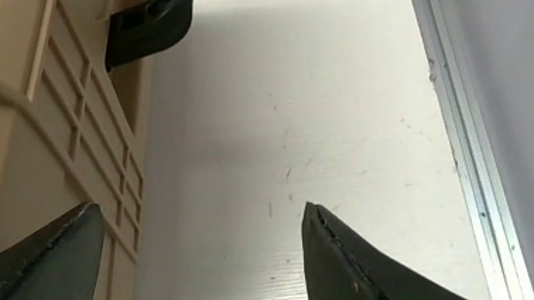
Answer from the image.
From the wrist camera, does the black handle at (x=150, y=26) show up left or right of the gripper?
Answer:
Left
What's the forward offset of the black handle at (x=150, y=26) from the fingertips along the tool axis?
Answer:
13.8 cm
